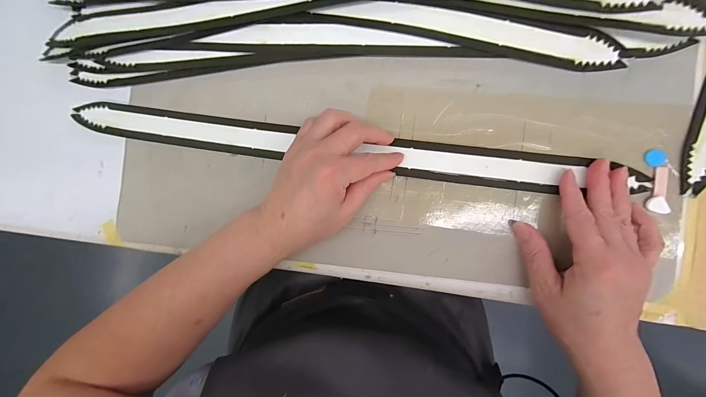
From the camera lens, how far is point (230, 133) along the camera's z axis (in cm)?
33.0

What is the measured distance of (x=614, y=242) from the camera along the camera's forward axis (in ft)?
0.84

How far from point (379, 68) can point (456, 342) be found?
386 mm

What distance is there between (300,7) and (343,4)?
1.67 inches

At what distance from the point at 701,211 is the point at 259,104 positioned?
0.42 m

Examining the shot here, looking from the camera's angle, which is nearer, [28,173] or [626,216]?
[626,216]

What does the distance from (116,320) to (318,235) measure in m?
0.18

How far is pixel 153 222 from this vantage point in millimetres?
337

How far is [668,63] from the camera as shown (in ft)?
0.92

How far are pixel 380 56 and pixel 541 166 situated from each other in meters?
0.19

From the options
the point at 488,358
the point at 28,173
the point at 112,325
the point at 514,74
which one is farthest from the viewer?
the point at 28,173

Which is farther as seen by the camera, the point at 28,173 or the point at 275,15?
the point at 28,173

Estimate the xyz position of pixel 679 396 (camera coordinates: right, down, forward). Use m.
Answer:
(1.441, 0.876, 1.384)

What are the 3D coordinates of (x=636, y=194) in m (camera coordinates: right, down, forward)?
(0.257, -0.004, 0.284)

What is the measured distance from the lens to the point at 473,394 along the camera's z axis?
10.75 inches

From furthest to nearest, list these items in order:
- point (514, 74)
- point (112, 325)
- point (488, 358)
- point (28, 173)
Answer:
point (28, 173), point (488, 358), point (514, 74), point (112, 325)

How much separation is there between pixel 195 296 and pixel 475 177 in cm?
27.1

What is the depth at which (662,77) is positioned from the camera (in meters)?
0.28

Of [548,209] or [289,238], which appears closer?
[289,238]

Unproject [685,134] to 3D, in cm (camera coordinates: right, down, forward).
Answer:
(29.5, -5.7, 27.8)

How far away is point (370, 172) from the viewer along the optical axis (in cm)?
27.6

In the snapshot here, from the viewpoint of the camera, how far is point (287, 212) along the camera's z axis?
0.856 ft

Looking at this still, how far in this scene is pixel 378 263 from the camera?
31.1cm
